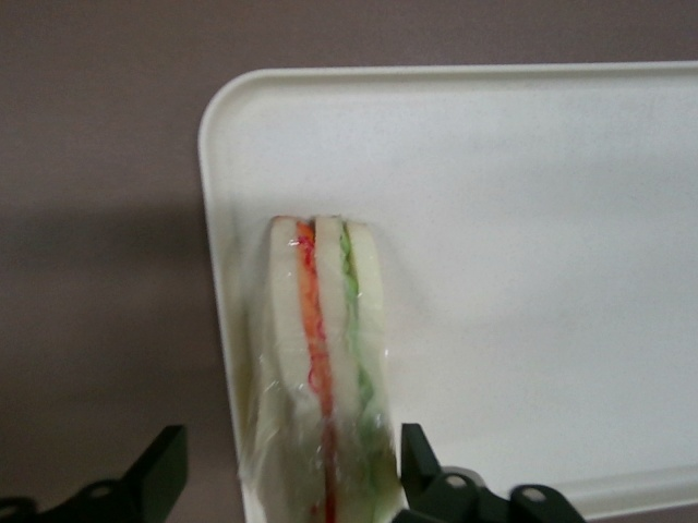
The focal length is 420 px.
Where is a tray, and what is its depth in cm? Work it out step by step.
Position in the image: (525, 193)
Edges: (447, 68), (455, 464)
Size in pixels = √((455 - 447)² + (464 - 68)²) = 396 px
Real size ≈ 22.5 cm
Depth = focal length × real size / size in pixels = 420 × 22.5 / 396 = 23.9 cm
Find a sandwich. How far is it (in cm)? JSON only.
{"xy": [319, 458], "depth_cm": 14.4}
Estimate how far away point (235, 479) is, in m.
0.24
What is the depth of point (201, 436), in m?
0.23
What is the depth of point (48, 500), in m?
0.23
